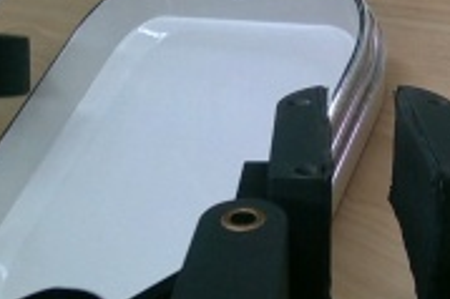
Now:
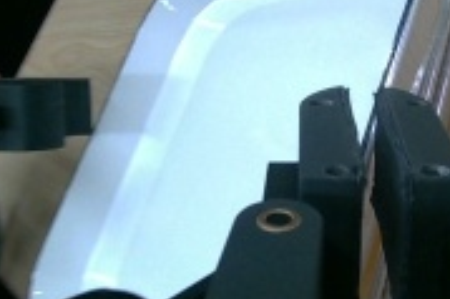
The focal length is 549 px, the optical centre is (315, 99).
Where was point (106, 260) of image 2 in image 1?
[5, 244]
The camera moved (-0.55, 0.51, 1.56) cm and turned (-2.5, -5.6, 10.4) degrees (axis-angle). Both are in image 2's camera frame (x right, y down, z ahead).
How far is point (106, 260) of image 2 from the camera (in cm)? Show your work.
Match in image 1: (5, 244)
Lens distortion: small
With the camera's turn undone = (5, 244) rotated by (2.5, 5.6, -10.4) degrees = (102, 258)
Shift in x = 102 - 106 = -4 px, too small to triangulate
Depth by eye ≈ 21.4 cm
